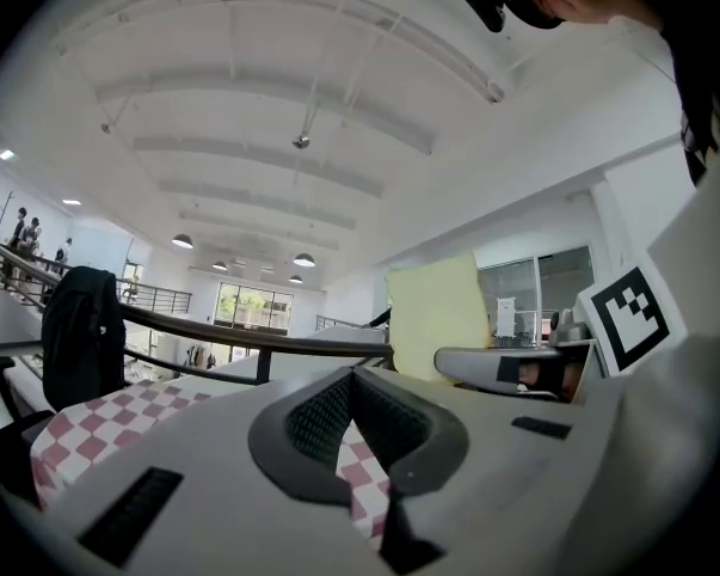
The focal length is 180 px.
Find the depth of the bread at (438, 316). Reply in plain English.

Somewhere near 0.17 metres.

What's the distance to the spot at (209, 218) from the camera position? Reply in plain English.

It's about 3.82 metres away.

Camera-wise, the spot at (302, 351) or the spot at (387, 240), which is closer? Reply in plain English.

The spot at (302, 351), I think.

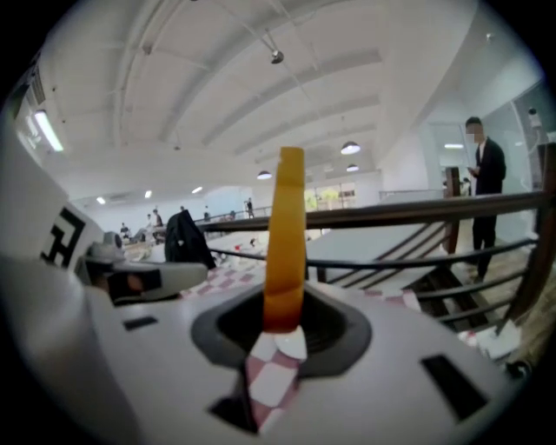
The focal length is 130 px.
Find the depth of the bread at (284, 230). Reply in plain English.

Somewhere near 0.08 metres.

What's the distance to the spot at (286, 317) from the camera position? Reply in plain English.

It's about 0.07 metres away.

Camera-wise, the spot at (340, 140) or the spot at (221, 110), which is closer? Reply in plain English.

The spot at (221, 110), I think.

